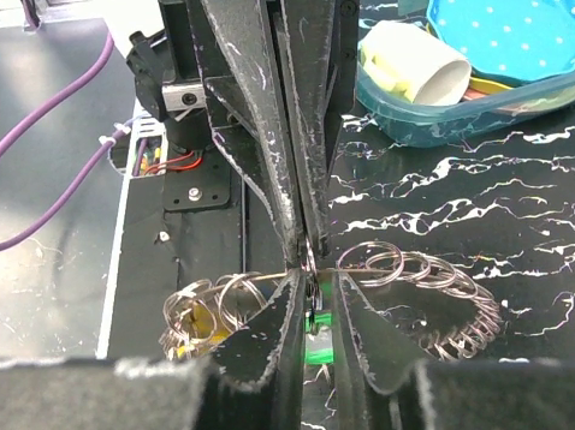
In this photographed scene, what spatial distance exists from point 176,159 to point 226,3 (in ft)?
1.313

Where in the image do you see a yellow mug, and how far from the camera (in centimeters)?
[415,60], 47.2 centimeters

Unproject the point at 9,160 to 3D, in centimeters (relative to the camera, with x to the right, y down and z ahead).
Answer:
(-31.9, -6.3, 56.4)

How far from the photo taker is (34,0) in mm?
695

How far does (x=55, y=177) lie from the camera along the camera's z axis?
0.542m

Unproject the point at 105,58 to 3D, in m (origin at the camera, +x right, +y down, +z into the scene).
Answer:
(-0.164, -0.142, 0.439)

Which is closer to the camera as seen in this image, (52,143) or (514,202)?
(514,202)

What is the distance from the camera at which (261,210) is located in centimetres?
49.3

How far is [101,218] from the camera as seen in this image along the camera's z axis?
50.6 centimetres

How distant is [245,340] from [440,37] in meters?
0.527

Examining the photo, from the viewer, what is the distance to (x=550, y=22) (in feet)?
1.783

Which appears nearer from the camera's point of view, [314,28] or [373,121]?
[314,28]

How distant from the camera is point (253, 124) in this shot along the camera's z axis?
156 millimetres

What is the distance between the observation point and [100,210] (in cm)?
51.1

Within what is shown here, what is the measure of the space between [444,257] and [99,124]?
0.426 meters

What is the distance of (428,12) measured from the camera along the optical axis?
53.5cm

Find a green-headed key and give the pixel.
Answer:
(319, 346)

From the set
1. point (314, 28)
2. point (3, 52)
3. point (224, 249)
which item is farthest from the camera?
point (3, 52)

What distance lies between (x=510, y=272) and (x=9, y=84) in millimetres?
645
